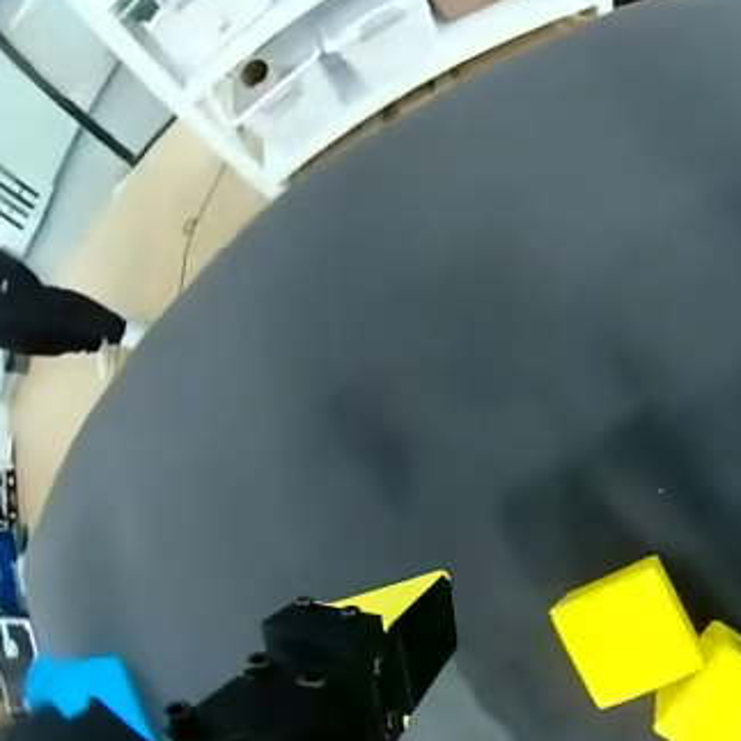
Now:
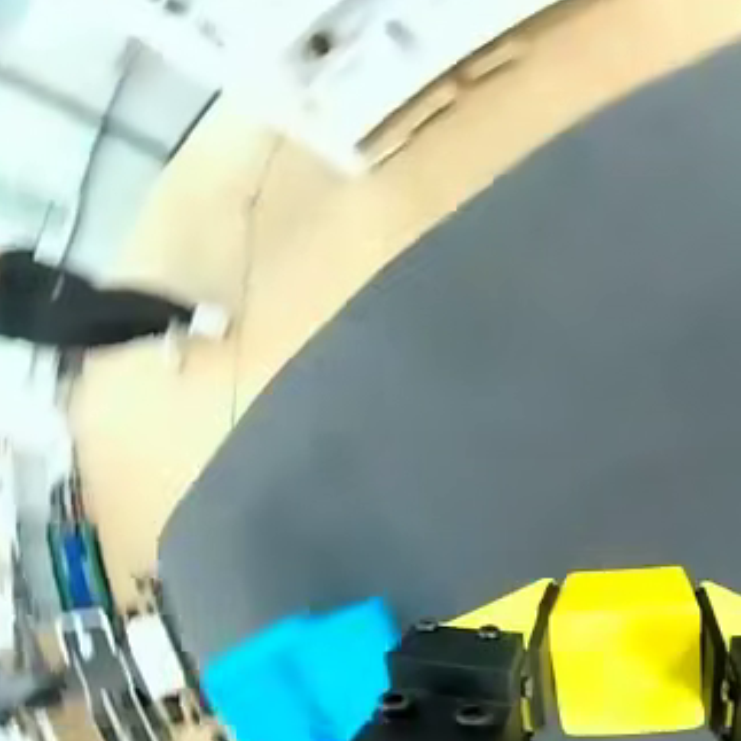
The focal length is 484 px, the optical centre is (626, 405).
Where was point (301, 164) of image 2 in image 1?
[239, 191]
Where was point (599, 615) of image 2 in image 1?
moved
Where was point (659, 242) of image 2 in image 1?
[300, 328]
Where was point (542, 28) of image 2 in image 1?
[479, 73]
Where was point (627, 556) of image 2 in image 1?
hidden
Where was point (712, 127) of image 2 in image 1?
[394, 178]
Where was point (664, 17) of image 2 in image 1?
hidden
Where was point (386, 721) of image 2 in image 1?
on the gripper
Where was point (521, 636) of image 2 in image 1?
on the gripper
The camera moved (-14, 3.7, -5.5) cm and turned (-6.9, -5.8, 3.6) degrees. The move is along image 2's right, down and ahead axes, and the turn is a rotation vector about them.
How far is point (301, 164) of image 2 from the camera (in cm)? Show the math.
Same point in image 1: (239, 191)
Lens distortion: too large to triangulate
Depth ≈ 122.9 cm
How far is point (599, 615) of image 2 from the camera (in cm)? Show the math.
Same point in image 1: it moved, so can't triangulate
Depth ≈ 10.0 cm
